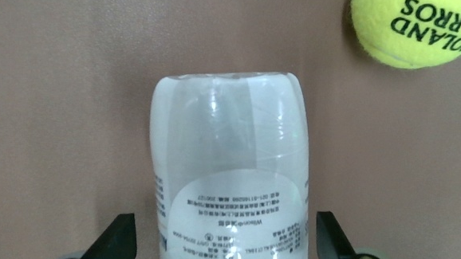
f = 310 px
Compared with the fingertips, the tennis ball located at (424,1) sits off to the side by 9 cm to the right.
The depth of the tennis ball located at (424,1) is 14 cm.
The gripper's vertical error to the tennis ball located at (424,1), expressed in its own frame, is 11 cm up.
